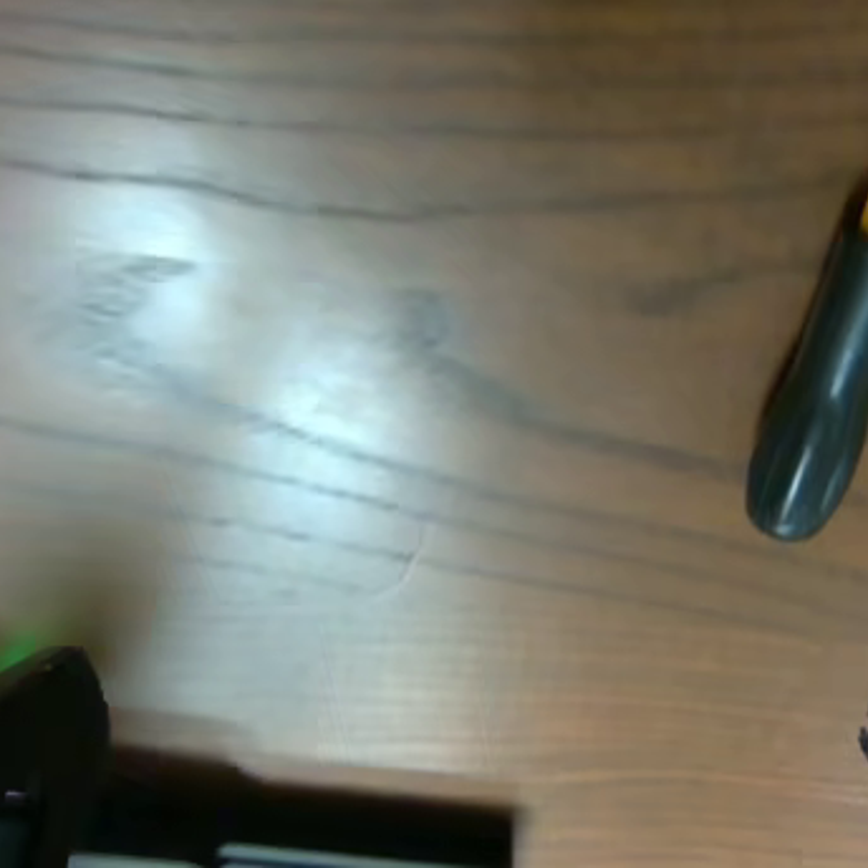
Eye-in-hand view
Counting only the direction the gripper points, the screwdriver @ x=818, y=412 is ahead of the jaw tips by 8.7 centimeters.
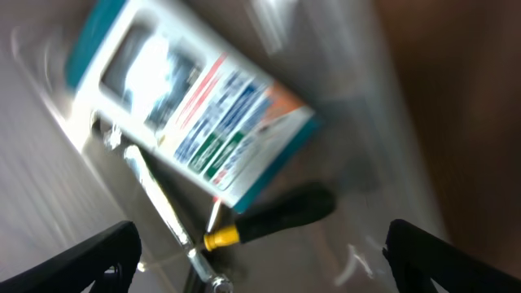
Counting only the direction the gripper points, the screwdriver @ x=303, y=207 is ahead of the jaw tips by 9.9 centimeters.
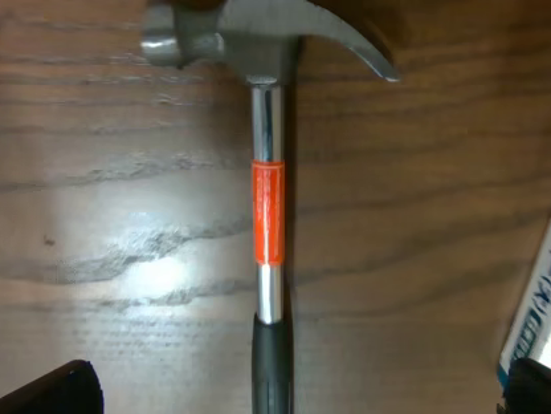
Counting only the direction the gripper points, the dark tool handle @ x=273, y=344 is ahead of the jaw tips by 5.8 centimeters.
